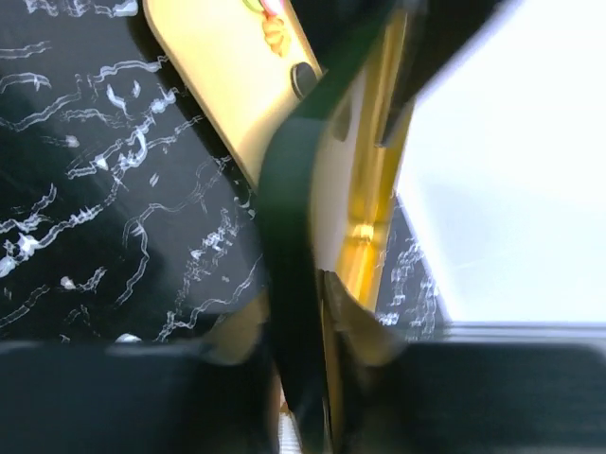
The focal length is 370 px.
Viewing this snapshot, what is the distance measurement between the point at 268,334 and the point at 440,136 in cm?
60.5

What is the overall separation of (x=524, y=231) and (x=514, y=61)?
302mm

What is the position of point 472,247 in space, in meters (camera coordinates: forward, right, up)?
(0.734, 0.330, -0.032)

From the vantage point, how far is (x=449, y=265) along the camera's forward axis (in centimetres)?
78.6

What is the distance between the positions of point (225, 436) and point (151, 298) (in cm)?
22.9

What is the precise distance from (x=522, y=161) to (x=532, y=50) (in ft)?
0.553

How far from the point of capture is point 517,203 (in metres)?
0.641

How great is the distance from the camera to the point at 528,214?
0.643 m

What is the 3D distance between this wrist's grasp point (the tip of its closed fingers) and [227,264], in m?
0.193

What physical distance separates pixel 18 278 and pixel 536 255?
0.763 meters

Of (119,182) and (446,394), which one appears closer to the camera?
(446,394)

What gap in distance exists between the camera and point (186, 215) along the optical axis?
0.300 metres

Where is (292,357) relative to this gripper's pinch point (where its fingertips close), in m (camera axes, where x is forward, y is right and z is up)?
(-0.047, -0.002, -0.016)

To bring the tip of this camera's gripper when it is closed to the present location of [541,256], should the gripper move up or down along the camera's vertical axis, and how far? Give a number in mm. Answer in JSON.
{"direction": "down", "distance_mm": 29}

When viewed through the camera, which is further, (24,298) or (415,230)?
(415,230)

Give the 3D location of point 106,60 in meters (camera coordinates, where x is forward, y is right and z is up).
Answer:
(0.261, -0.143, 0.122)

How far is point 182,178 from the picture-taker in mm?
302

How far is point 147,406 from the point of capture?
1.33 inches

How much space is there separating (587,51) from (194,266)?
21.64 inches

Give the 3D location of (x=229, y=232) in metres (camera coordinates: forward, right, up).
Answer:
(0.336, -0.070, -0.001)

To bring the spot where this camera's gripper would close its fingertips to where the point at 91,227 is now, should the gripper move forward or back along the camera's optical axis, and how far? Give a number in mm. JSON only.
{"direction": "forward", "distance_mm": 89}

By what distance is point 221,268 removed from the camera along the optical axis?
0.323 metres

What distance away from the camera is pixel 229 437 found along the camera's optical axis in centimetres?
6.2

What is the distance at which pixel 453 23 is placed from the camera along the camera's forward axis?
93mm

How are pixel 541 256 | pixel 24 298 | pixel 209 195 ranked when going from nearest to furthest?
pixel 24 298 → pixel 209 195 → pixel 541 256

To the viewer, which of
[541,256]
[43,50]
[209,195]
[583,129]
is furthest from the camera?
[541,256]

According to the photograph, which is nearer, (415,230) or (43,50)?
(43,50)
